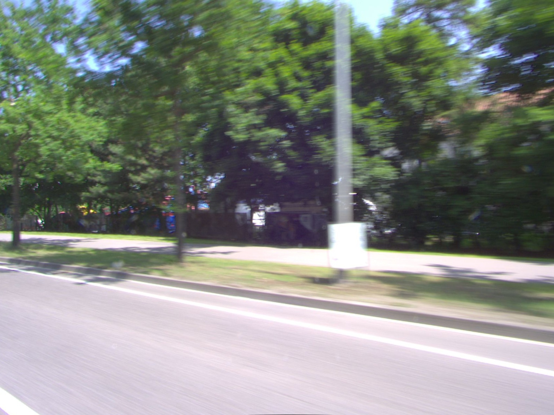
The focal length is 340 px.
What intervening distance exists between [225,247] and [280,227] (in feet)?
29.4

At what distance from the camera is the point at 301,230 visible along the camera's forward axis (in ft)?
69.6

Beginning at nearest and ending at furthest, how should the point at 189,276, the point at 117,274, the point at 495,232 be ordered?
the point at 189,276, the point at 117,274, the point at 495,232

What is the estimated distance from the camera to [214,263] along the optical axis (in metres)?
9.53

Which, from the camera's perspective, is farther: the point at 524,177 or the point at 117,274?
the point at 524,177

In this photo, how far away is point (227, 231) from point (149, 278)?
16.8 meters

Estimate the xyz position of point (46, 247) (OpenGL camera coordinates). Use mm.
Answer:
(-9710, -1637, -14666)

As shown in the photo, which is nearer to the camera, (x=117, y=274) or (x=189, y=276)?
(x=189, y=276)

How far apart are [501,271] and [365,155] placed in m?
6.67

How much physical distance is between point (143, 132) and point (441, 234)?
13.6m

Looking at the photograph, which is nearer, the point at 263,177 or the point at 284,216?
the point at 263,177

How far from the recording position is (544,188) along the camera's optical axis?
9.71 meters

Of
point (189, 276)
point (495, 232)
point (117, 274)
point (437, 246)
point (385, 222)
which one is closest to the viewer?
point (189, 276)

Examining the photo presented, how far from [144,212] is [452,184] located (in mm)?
25304

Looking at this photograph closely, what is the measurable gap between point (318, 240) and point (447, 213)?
7292mm

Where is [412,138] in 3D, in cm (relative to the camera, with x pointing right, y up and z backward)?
(585, 287, -1447)

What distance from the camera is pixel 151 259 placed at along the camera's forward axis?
32.1 feet

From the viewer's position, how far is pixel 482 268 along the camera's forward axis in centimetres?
790

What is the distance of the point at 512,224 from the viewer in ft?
38.5

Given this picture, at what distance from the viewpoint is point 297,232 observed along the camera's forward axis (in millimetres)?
21425

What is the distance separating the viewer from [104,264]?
30.5ft

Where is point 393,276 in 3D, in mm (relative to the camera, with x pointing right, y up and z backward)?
(2552, -1462, -7345)

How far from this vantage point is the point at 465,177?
13.3 m
